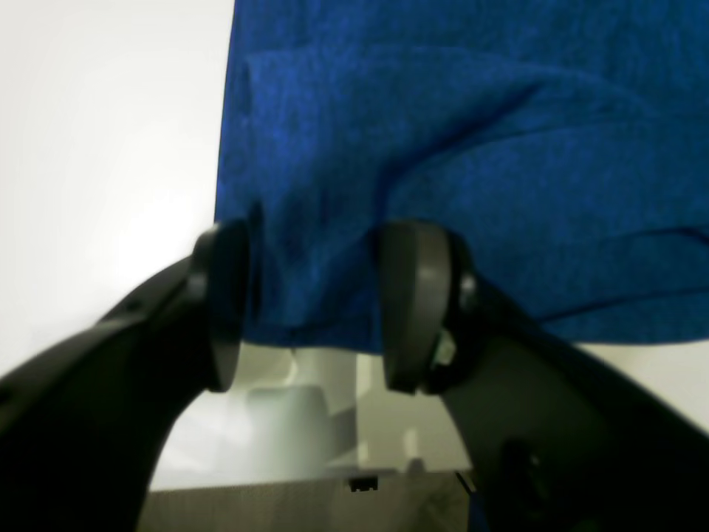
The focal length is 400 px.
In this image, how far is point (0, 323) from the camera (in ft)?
0.41

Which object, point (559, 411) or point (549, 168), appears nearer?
point (559, 411)

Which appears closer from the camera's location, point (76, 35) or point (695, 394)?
point (76, 35)

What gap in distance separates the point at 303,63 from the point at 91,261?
9.7 centimetres

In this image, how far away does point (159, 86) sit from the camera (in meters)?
0.13

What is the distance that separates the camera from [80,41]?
121 millimetres

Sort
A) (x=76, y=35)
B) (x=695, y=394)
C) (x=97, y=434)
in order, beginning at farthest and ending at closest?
(x=695, y=394) > (x=76, y=35) > (x=97, y=434)

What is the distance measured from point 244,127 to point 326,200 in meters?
0.04

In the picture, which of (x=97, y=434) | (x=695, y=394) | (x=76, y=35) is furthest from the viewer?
(x=695, y=394)

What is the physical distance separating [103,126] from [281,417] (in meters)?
0.12

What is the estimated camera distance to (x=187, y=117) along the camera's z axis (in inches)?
5.10

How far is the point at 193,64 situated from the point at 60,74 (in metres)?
0.04

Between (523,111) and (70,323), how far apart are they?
0.17 meters

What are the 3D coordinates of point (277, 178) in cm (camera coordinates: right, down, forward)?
(-2.6, -2.9, 13.1)

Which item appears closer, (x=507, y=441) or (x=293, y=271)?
(x=507, y=441)

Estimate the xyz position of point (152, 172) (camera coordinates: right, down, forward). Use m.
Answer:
(-0.067, -0.031, 0.129)

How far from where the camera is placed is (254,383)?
0.14 meters

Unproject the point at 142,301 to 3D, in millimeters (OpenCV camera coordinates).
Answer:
(-43, 7, 79)

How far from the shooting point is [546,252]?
0.14 metres

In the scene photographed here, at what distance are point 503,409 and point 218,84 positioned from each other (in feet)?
0.41

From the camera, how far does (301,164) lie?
0.13 metres

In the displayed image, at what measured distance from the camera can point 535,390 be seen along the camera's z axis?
0.229 feet

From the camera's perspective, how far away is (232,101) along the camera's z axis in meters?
0.13
